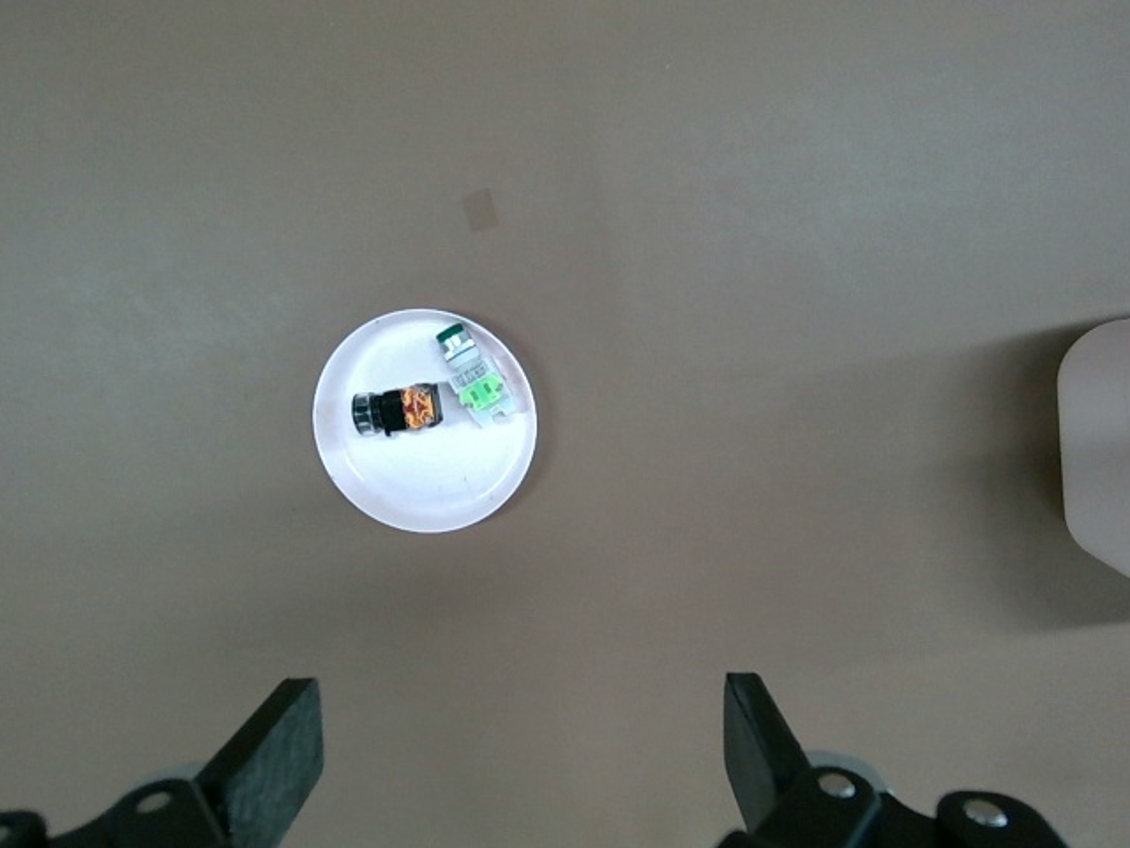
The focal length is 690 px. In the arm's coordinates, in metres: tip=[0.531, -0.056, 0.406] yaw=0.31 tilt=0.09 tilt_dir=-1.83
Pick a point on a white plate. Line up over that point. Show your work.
White plate: at (442, 477)
Going straight down, the gripper lands at: (583, 423)
Error right in the image ≈ -0.121 m
Error up in the image ≈ -0.044 m
Image right, in the arm's axes = (cos(yaw), sin(yaw)) = (cos(0.31), sin(0.31)) = (0.952, 0.305)
Image up, in the arm's axes = (-sin(yaw), cos(yaw)) = (-0.305, 0.952)
Move = error right × image right + error up × image up = -0.121 × (0.952, 0.305) + (-0.044) × (-0.305, 0.952) = (-0.102, -0.079) m
New position = tip + move = (0.531, -0.056) + (-0.102, -0.079) = (0.429, -0.135) m
Length of the move = √((-0.102)² + (-0.079)²) = 0.129 m
Lined up to begin with (within 0.02 m)? 0.129 ≥ 0.02, so no
